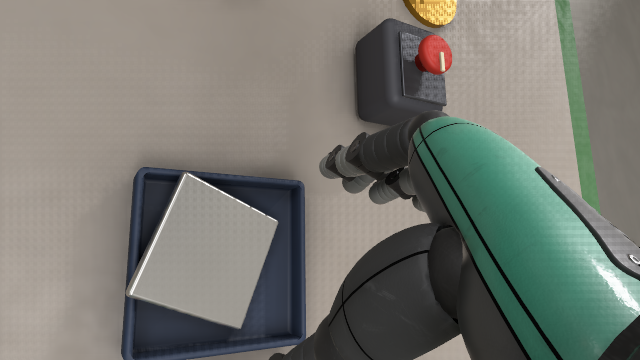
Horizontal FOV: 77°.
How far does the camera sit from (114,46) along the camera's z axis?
1.013ft

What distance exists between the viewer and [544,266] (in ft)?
0.25

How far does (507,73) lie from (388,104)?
0.28 m

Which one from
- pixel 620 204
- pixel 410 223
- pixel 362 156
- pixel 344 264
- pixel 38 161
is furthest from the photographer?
pixel 620 204

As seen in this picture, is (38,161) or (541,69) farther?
(541,69)

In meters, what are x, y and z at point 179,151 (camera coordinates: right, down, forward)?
(-0.111, -0.022, 0.319)

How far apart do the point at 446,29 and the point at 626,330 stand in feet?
1.67

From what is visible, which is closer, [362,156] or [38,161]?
[362,156]

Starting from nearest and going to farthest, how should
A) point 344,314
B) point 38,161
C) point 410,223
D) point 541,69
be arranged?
point 344,314, point 38,161, point 410,223, point 541,69

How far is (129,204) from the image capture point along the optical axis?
0.29m

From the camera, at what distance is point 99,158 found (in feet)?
0.95

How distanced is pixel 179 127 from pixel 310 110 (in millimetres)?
124

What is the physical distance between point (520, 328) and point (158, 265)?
24.3cm

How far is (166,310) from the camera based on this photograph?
0.29 metres

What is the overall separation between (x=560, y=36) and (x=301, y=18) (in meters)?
0.48

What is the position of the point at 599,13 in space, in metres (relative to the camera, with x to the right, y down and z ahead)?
(1.846, -1.100, 2.682)

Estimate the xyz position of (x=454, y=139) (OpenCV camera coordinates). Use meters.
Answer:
(0.039, -0.012, 0.117)

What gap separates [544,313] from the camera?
0.07 meters

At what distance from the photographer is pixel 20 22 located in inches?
11.04

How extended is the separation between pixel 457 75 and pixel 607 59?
9.133 ft

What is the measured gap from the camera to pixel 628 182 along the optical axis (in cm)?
247.8

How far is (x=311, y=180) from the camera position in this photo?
375mm

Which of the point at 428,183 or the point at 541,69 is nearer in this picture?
the point at 428,183
